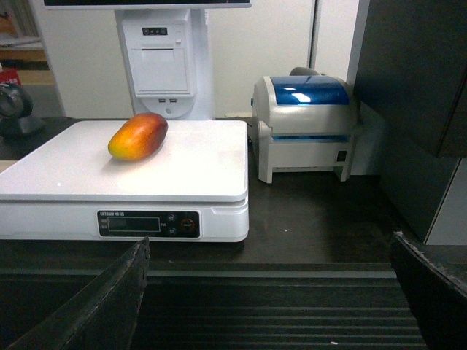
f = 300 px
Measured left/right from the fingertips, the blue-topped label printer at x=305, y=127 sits 9.3 centimeters right.
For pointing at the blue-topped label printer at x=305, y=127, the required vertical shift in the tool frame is down.
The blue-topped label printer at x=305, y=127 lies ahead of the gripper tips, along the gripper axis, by 40.2 centimeters.
